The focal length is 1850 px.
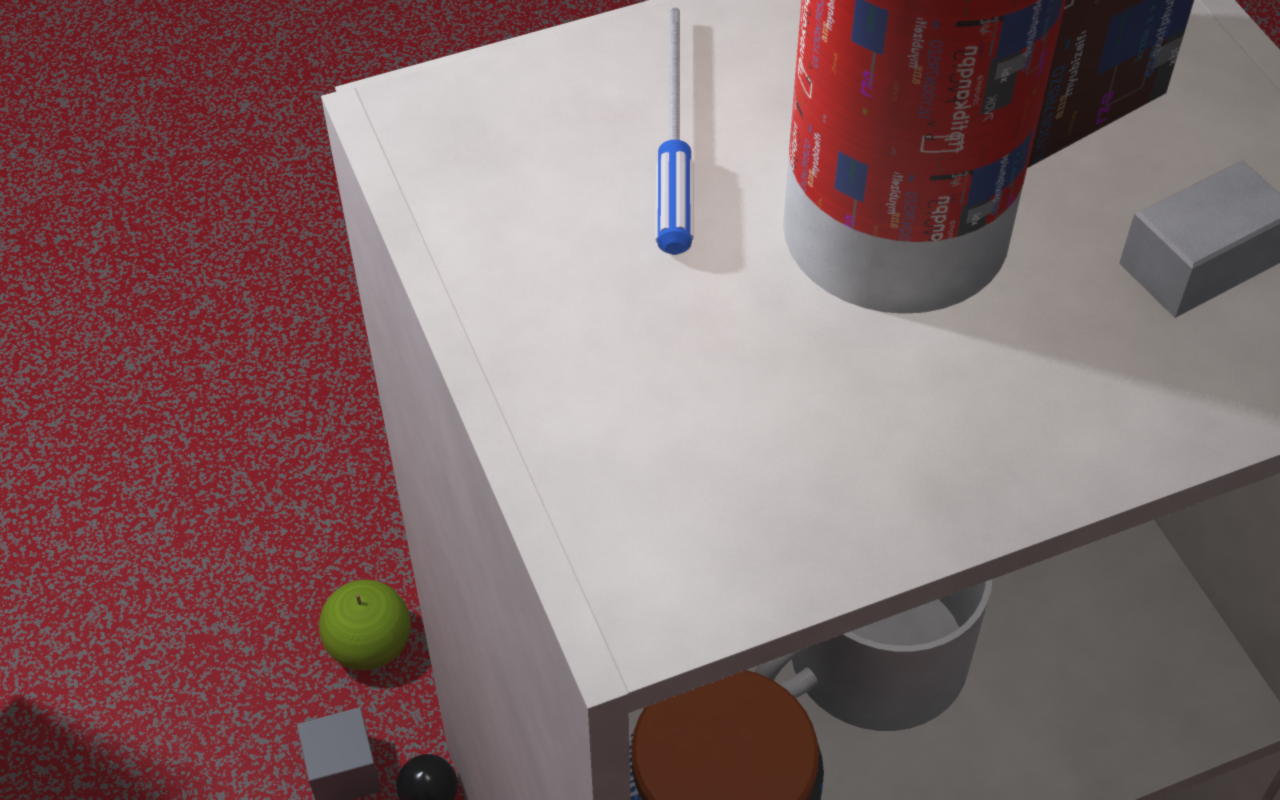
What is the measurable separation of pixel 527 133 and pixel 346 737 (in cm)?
57.3

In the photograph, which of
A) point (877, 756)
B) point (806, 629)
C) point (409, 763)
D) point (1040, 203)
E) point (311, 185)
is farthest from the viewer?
point (311, 185)

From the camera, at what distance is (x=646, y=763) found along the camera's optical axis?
792 millimetres

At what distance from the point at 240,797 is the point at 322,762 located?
7.3 cm

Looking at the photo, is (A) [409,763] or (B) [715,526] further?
(A) [409,763]

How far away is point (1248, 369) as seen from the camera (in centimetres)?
67.6

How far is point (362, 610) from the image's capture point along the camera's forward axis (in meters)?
1.24

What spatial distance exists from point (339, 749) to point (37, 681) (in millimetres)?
237

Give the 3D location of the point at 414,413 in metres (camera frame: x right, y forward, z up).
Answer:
(-0.098, 0.802, -0.006)

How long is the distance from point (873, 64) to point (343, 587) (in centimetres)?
75.2

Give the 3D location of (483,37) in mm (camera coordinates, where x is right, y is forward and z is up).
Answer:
(-141, 1666, 327)

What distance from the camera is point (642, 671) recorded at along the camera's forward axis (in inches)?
23.69

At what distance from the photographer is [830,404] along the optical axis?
2.188 feet

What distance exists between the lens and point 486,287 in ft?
2.30

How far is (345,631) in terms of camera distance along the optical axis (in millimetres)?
1236

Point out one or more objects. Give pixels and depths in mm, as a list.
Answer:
- cube [339,756]: 1191 mm
- block [1205,238]: 674 mm

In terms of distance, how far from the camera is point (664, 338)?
686 mm

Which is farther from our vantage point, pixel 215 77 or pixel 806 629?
pixel 215 77
